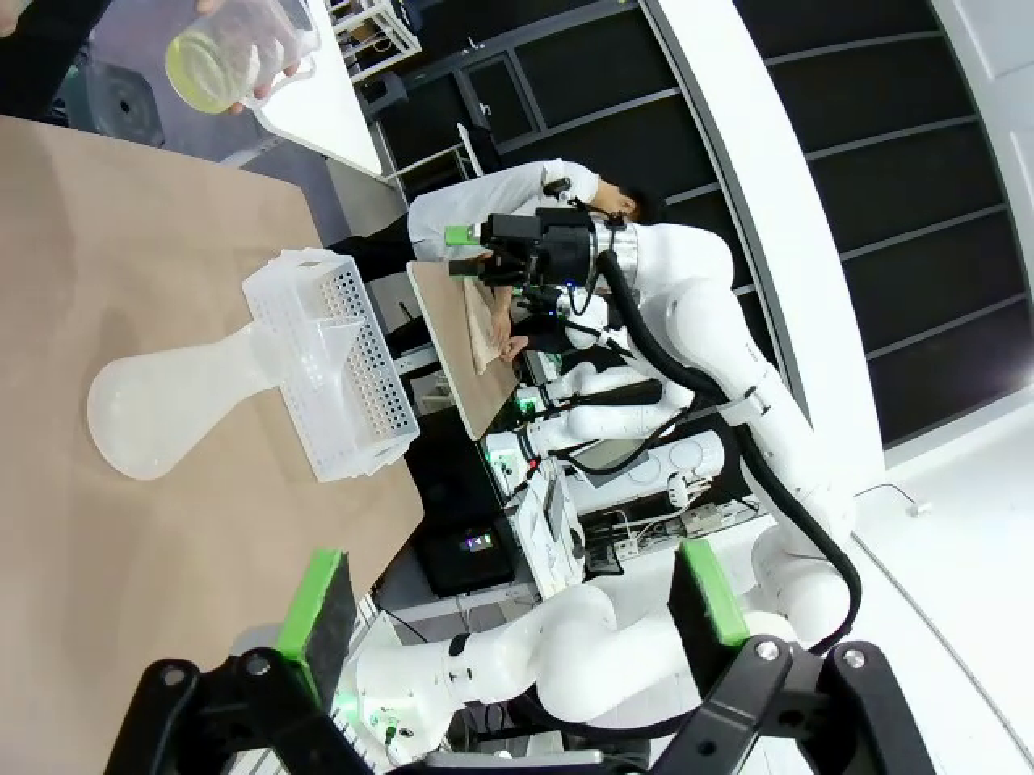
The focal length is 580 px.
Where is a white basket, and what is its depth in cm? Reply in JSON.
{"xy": [346, 402], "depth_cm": 82.6}
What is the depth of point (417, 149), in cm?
452.5
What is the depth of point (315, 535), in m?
0.643
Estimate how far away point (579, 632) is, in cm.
73.5
